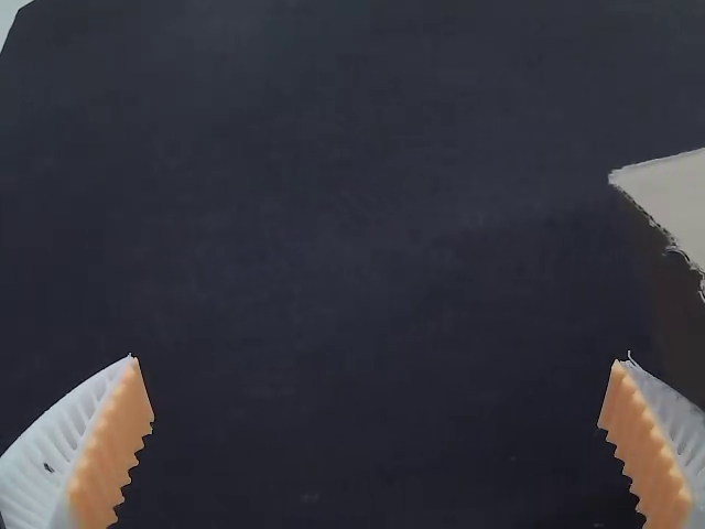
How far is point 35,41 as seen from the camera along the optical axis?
0.51 m

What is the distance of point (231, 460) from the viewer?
286mm

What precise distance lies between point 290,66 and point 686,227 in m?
0.32

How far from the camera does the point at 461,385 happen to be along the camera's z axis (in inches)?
11.49

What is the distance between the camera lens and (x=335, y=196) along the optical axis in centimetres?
35.3

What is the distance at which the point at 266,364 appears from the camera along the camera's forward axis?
1.012 feet

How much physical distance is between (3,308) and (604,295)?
0.39 meters

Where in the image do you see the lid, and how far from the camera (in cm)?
(670, 200), 17.0 cm

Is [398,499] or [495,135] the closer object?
[398,499]

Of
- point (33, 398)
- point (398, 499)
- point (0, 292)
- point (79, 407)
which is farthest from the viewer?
point (0, 292)

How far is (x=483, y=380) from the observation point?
11.47 inches

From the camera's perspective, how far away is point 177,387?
307 millimetres

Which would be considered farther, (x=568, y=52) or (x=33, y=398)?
(x=568, y=52)

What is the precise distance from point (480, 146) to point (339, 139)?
0.09 m

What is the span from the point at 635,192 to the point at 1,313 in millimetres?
389

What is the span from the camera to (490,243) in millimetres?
327

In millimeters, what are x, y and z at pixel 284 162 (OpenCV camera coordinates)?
(-59, -70, 371)

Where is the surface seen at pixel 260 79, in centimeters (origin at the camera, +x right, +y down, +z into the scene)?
(-8.6, -14.1, 41.1)
